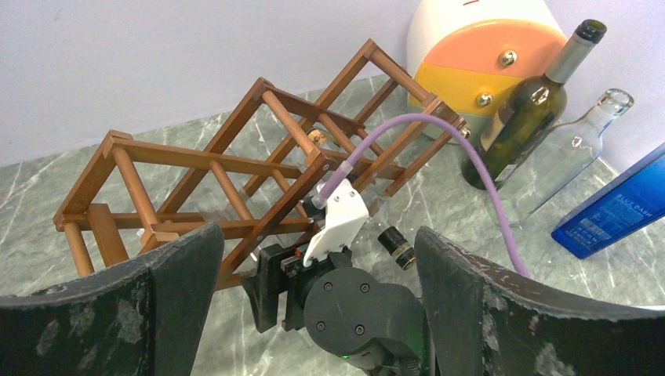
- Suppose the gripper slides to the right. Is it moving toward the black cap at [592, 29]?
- yes
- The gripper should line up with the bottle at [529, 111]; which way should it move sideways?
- right
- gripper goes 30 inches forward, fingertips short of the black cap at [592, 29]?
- no
